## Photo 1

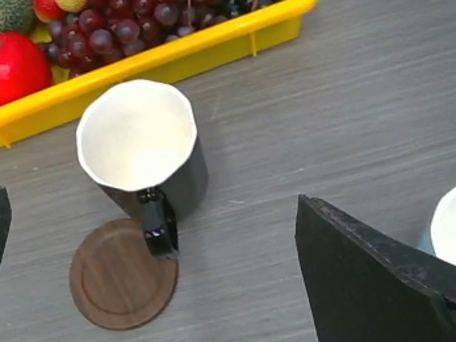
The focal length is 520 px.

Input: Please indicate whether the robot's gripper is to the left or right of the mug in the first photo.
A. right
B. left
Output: A
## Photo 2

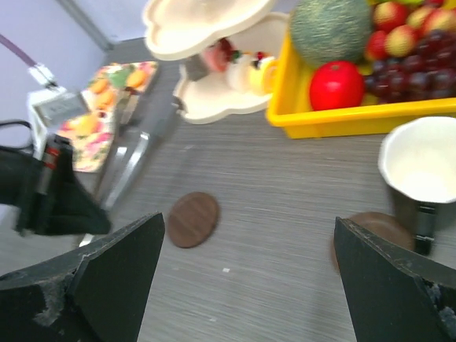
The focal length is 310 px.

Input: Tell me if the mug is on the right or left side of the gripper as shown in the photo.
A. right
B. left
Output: A
